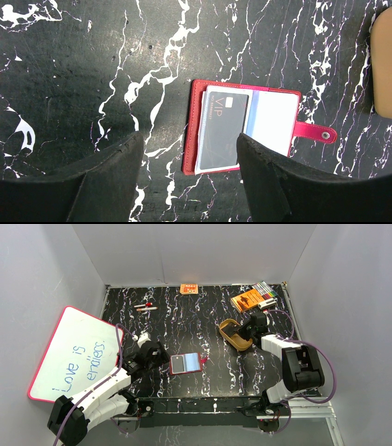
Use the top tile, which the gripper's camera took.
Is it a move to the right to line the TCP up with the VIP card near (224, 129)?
Yes.

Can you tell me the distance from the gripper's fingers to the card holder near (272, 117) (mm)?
Approximately 142mm.

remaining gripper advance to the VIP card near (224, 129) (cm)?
Approximately 4.4cm.

